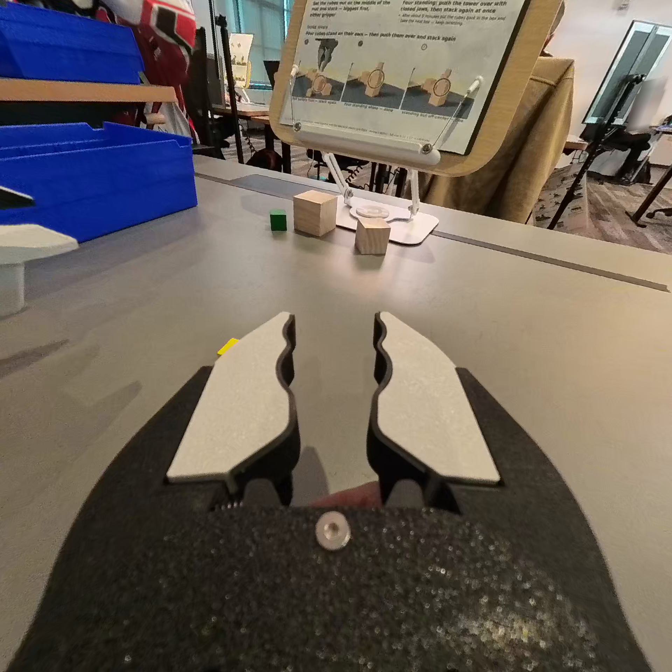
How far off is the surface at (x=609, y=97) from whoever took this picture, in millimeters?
1181 millimeters
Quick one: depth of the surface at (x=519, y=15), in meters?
0.309 meters
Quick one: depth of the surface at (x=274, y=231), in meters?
0.455 meters
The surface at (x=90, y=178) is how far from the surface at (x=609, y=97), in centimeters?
185.5 centimeters
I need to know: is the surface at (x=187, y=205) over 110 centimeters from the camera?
no
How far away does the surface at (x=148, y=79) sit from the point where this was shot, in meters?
0.810 meters
